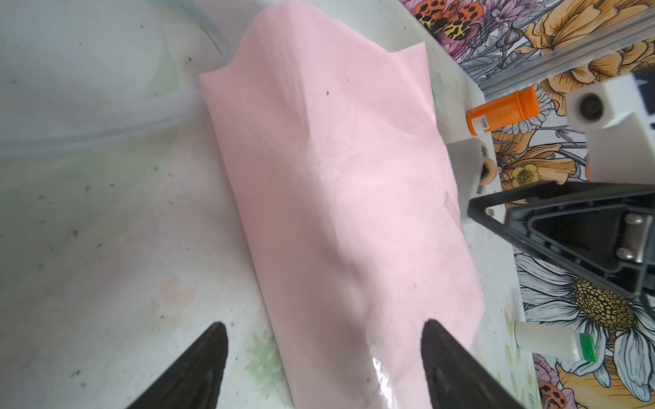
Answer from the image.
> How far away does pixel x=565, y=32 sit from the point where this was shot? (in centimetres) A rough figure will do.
52 cm.
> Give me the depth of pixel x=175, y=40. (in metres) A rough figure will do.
0.14 m.
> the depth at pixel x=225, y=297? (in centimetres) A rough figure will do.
14 cm.
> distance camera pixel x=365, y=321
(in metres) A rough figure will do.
0.12 m.
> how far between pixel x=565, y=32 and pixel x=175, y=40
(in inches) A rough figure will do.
30 in.
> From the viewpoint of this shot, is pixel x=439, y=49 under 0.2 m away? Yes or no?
No.
